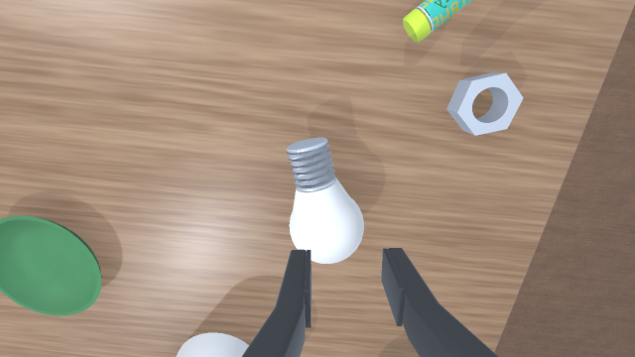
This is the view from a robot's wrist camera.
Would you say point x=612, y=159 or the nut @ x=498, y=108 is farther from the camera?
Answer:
Looks like point x=612, y=159.
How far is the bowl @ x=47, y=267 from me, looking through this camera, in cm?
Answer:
Estimated at 23.5 centimetres.
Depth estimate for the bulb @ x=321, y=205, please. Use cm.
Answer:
That's 17.0 centimetres.
